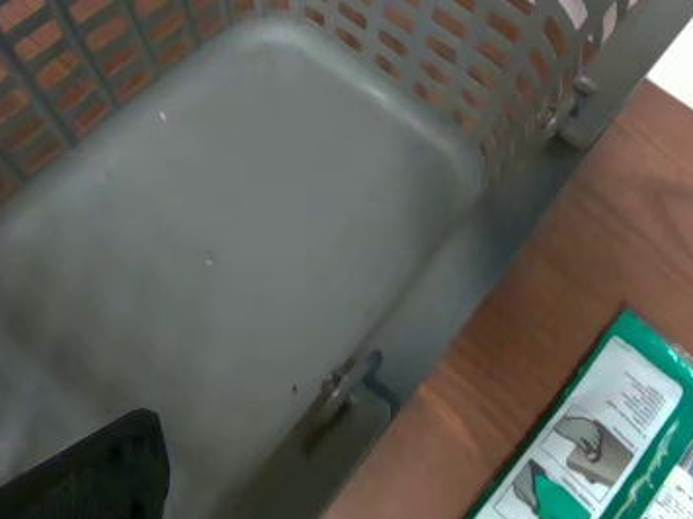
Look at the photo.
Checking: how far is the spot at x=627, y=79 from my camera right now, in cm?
It's 18.3 cm away.

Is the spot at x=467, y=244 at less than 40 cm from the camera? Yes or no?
Yes

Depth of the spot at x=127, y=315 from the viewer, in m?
Somewhere near 0.426 m.

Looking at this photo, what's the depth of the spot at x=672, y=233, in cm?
That's 46.9 cm.

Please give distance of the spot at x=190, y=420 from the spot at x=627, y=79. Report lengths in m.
My estimate is 0.325 m.

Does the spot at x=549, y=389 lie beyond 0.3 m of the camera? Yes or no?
Yes

